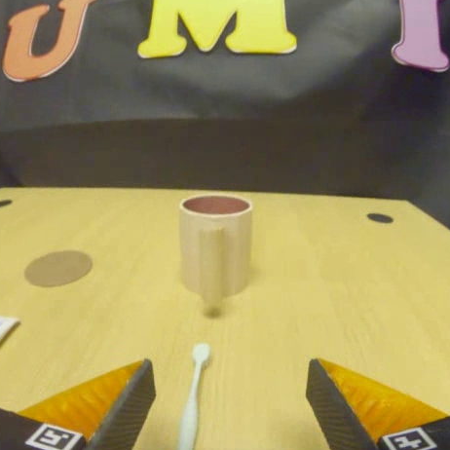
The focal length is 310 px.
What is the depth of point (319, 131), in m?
0.62
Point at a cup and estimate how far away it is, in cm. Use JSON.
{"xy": [210, 267], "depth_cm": 27.9}
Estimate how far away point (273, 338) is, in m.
0.27
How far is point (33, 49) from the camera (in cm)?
55.6
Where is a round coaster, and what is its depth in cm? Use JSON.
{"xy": [59, 267], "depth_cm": 36.6}
